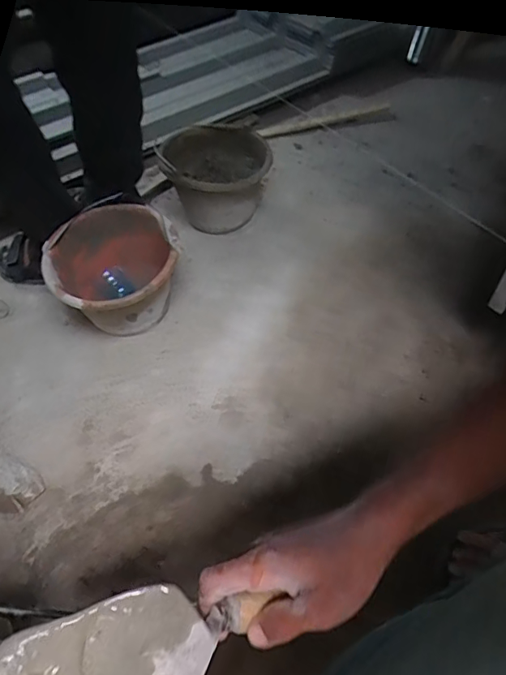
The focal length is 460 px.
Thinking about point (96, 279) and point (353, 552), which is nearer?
point (353, 552)

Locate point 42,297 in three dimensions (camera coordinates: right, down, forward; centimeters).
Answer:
(-42.5, -8.1, 93.7)

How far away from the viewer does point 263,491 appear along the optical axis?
27.35 inches

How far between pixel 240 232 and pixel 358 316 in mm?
326

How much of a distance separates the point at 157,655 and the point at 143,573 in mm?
397

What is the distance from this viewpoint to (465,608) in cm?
33.5

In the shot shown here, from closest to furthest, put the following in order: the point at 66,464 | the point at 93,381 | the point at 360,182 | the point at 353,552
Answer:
the point at 353,552
the point at 66,464
the point at 93,381
the point at 360,182

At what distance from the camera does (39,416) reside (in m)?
0.786

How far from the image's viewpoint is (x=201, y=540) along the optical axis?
665mm

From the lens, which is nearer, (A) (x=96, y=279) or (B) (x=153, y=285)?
(B) (x=153, y=285)

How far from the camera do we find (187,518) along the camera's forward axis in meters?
0.678

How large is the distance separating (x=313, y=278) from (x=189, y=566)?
55.1 cm

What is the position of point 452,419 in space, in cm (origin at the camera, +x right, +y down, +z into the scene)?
(32.8, 13.5, 76.1)

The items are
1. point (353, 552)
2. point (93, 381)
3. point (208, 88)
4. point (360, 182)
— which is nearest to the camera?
point (353, 552)

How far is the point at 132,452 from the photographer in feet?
2.428

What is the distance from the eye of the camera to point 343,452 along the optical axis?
0.704 metres

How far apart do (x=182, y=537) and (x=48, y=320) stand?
1.658 ft

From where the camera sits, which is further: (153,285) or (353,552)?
(153,285)

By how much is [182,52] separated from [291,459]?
3.538 feet

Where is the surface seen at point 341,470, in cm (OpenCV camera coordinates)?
(13.3, 19.9, 69.5)

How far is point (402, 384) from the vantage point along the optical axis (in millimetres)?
785

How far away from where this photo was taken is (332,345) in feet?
2.709

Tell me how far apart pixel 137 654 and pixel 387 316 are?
0.686m
